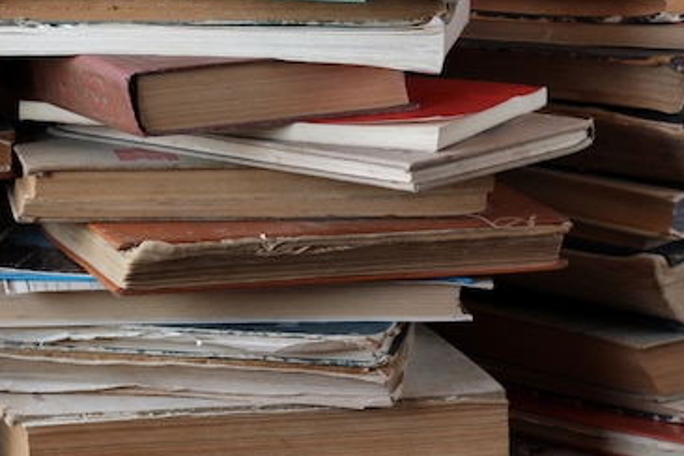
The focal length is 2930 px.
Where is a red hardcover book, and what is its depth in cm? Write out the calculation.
Location: (316, 247)
Edges: (70, 255), (563, 236)
Span in the image = sqrt((563 - 70)^2 + (255 - 236)^2) = 493 px
Actual span ≈ 20.7 cm
Depth = focal length * actual span / span in the image = 2930 * 20.7 / 493 = 123.0 cm
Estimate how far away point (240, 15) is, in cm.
122.4
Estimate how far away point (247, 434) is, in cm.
127.7
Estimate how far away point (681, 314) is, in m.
1.35
